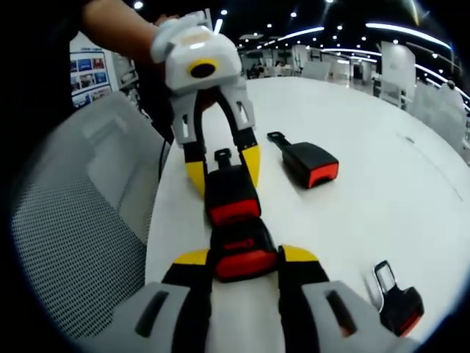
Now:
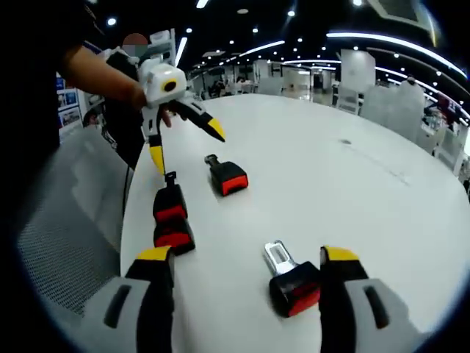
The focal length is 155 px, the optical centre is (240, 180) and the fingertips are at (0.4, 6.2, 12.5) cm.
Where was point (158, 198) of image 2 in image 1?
[212, 185]
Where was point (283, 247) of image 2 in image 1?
[390, 271]
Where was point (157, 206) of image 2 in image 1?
[213, 198]
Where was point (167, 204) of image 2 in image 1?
[229, 195]
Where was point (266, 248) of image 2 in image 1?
[373, 271]
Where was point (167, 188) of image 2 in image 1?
[221, 171]
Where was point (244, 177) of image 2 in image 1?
[335, 166]
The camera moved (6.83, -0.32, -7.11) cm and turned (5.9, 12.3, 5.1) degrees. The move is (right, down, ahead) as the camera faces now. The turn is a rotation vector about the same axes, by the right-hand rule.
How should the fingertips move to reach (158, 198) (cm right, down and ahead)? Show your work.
Match in image 1: (212, 185)
Lens distortion: too large to triangulate
Estimated depth ≈ 21.8 cm
Right of the camera ≈ -12.9 cm
Down from the camera ≈ 2.8 cm
Offset = (right, down, depth) − fingertips = (-12.9, 2.8, 21.8) − (0.4, 6.2, 12.5) = (-13.3, -3.4, 9.3) cm
Between the fingers? no
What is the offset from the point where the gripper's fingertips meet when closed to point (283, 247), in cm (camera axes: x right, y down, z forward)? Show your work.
Match in image 1: (390, 271)
Lens distortion: too large to triangulate
Estimated depth ≈ 16.0 cm
Right of the camera ≈ 4.9 cm
Down from the camera ≈ 7.6 cm
Offset = (right, down, depth) − fingertips = (4.9, 7.6, 16.0) − (0.4, 6.2, 12.5) = (4.5, 1.4, 3.5) cm
Between the fingers? no
